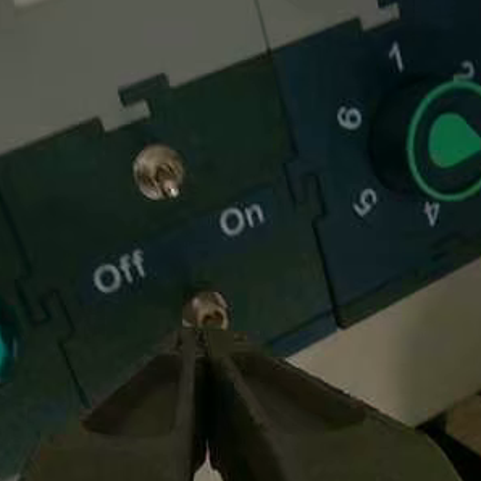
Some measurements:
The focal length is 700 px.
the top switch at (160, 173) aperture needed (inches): 0.7
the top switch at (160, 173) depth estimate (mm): 227
